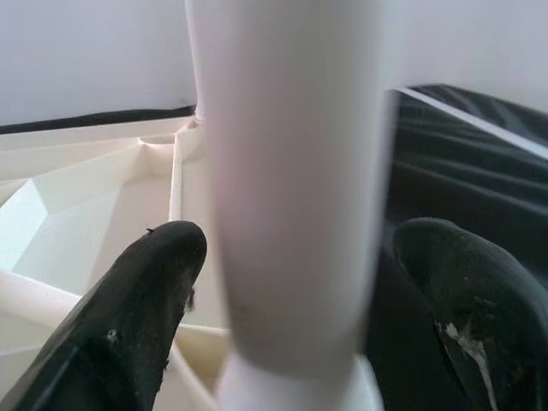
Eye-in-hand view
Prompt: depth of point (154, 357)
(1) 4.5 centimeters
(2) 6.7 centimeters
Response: (2) 6.7 centimeters

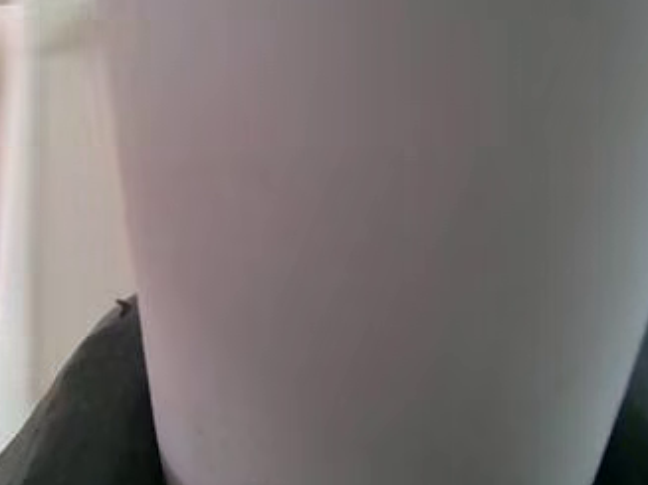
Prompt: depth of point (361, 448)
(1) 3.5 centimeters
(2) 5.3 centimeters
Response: (2) 5.3 centimeters

